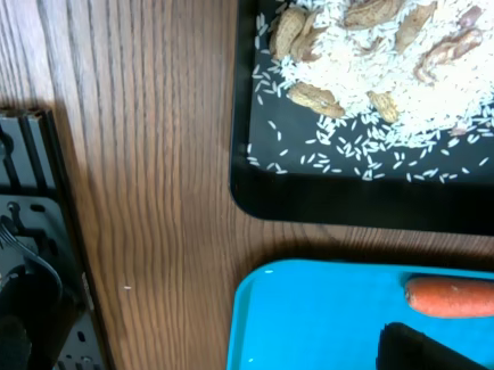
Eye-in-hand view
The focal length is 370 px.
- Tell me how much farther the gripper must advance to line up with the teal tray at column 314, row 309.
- 17.5 centimeters
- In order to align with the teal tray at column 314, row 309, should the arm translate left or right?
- Right
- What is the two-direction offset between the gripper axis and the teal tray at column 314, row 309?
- 9.6 centimeters to the right, 14.7 centimeters down
